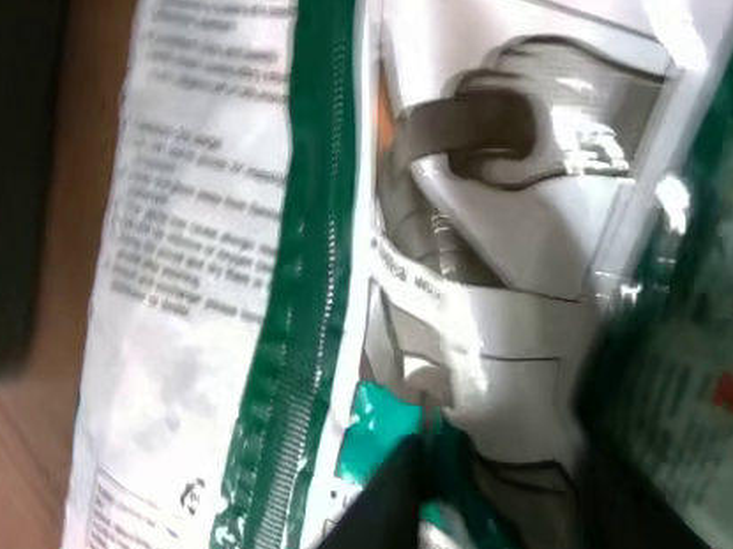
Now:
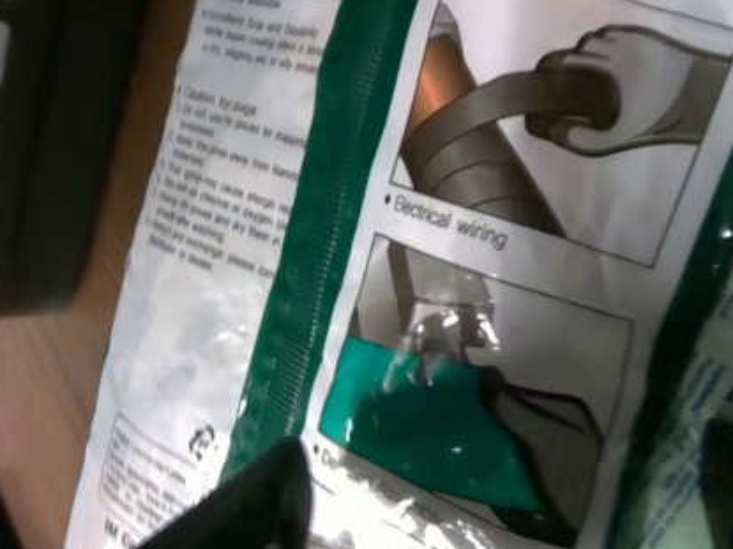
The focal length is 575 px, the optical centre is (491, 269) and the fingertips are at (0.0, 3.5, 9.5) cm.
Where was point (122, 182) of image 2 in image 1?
[61, 245]
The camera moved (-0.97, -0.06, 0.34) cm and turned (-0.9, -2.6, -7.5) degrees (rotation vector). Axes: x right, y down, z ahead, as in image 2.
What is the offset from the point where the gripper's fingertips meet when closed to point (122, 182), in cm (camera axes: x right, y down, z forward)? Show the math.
Match in image 1: (61, 245)
Lens distortion: small, but the parallax is too slight for a reliable depth
Depth by eye ≈ 26.2 cm
Right of the camera ≈ -17.0 cm
Down from the camera ≈ -4.0 cm
Offset = (right, down, depth) - fingertips = (-17.0, -4.0, 26.2) - (0.0, 3.5, 9.5) = (-17.0, -7.5, 16.7) cm
Between the fingers? no
